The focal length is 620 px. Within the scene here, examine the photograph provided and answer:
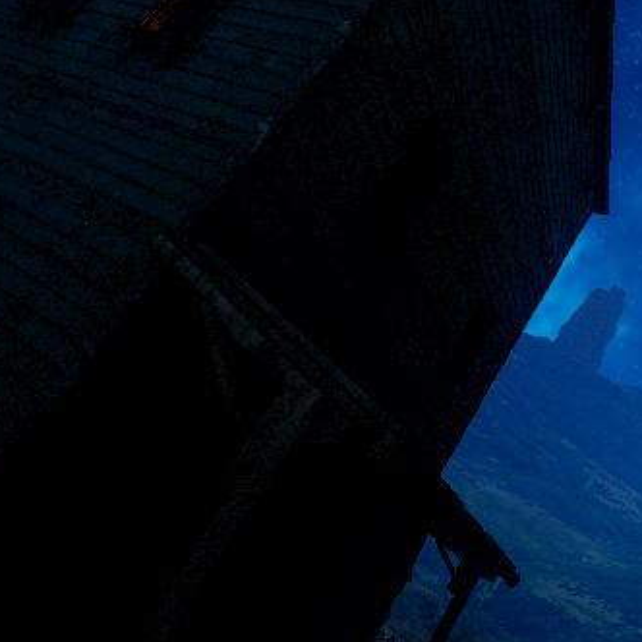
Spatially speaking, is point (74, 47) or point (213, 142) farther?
point (74, 47)

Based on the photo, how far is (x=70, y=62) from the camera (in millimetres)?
6642

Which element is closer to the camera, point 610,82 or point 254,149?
point 254,149

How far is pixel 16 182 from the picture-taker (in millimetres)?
5904

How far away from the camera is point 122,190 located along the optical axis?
17.4ft

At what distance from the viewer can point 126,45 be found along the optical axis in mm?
6303

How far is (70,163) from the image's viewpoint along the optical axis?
577cm

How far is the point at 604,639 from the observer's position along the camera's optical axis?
4367 cm

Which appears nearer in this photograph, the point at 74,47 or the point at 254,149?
the point at 254,149

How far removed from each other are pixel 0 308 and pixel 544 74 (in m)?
7.28

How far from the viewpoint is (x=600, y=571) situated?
58.5m

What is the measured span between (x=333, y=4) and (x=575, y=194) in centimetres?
755

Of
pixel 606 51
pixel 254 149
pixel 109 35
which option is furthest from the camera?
pixel 606 51

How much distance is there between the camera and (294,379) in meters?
3.60

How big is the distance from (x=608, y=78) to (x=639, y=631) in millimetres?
49473

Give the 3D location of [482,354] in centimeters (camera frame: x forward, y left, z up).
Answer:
(1070, -287, -59)

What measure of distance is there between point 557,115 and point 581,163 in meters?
2.00

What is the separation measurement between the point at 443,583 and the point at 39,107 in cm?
5423

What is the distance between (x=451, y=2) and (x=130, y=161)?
3509mm

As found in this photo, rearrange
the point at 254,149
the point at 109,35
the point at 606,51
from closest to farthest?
the point at 254,149
the point at 109,35
the point at 606,51

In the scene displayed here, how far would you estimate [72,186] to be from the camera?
5598 millimetres

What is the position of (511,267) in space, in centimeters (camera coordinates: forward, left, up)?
(1017, -323, 90)

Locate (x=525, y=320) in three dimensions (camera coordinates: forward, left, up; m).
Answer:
(11.82, -4.02, 0.03)
